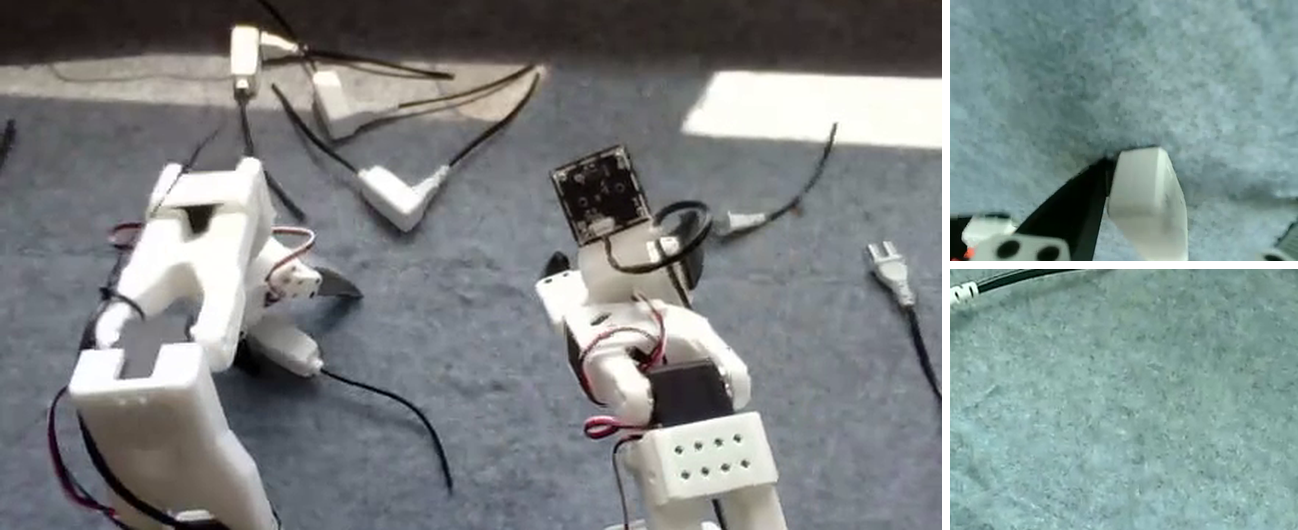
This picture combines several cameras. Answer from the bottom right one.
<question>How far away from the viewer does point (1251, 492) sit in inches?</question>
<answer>10.0</answer>
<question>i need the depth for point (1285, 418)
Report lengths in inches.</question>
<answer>10.8</answer>
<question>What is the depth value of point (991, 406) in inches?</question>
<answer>9.5</answer>
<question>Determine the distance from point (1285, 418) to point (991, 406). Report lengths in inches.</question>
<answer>5.6</answer>
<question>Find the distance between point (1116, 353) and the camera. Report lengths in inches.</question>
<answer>10.6</answer>
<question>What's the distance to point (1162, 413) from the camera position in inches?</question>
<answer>10.3</answer>
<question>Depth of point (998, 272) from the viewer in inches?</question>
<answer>10.8</answer>
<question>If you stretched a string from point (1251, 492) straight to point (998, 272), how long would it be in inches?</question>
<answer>6.4</answer>
